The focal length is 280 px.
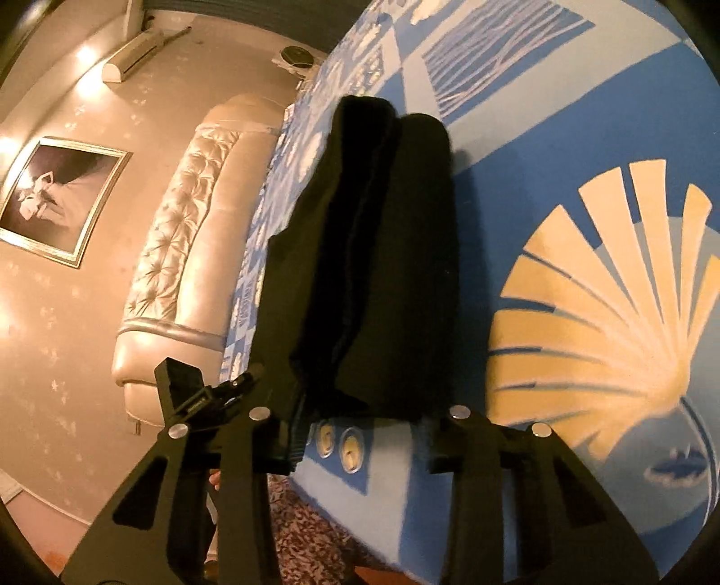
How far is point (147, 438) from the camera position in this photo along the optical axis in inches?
36.66

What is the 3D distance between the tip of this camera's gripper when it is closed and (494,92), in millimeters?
188

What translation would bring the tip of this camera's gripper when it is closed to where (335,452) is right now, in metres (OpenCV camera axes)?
(-0.021, 0.096, 0.071)

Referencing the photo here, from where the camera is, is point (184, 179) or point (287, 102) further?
point (287, 102)

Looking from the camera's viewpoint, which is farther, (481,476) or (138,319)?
(138,319)

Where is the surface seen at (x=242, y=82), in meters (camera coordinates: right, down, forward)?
(-1.015, -1.794, 1.724)

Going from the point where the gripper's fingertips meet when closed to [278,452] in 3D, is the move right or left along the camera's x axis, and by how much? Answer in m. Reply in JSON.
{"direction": "left", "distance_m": 0.024}

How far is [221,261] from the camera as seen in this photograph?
115.9 cm

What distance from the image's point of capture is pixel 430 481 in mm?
116

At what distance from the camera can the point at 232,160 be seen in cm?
132.1

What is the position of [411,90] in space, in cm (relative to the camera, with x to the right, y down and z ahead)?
(5.4, -20.7, 22.9)

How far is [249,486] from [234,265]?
127.9 cm

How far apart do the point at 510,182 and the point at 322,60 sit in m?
2.947

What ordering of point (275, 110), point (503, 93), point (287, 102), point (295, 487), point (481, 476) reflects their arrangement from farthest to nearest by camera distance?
point (287, 102)
point (275, 110)
point (295, 487)
point (503, 93)
point (481, 476)

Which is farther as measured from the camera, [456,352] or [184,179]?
[184,179]

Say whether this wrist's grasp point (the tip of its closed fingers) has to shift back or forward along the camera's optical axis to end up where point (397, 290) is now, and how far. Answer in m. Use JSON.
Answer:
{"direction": "back", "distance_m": 0.025}

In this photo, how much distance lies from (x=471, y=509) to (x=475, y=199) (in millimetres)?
143

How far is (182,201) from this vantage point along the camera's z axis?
120.1cm

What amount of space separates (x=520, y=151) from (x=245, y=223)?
1.342 meters

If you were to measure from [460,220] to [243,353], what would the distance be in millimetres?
719

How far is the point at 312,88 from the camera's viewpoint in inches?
44.30

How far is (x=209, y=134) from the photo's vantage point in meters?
1.341

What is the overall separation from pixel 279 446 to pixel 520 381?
0.305 feet

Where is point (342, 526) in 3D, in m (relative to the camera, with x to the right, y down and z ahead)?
(-0.015, 0.191, 0.164)

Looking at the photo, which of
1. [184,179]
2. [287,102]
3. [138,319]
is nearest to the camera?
[138,319]

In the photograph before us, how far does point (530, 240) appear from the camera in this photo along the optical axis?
10.5 centimetres

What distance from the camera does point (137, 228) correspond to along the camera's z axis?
4.052 ft
